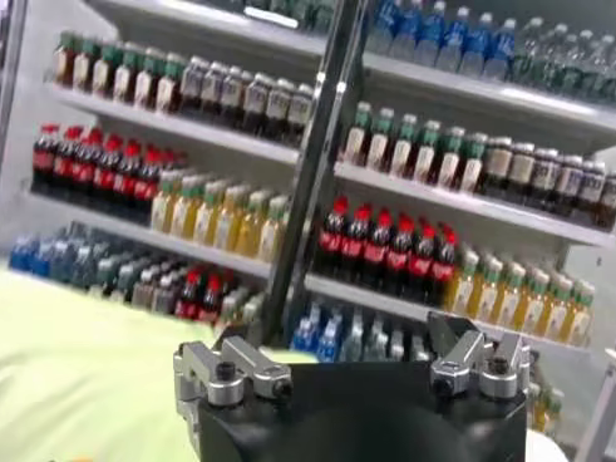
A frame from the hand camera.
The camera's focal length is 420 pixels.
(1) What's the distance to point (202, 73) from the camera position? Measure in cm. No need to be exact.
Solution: Maybe 107 cm.
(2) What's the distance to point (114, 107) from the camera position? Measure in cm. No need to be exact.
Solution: Maybe 108 cm.
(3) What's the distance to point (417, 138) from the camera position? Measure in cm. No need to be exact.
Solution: Maybe 102 cm.
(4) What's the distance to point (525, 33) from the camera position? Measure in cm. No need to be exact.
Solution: Maybe 103 cm.
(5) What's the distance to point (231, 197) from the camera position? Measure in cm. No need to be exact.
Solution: Maybe 103 cm.
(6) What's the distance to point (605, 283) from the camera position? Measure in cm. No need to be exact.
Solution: Maybe 119 cm.
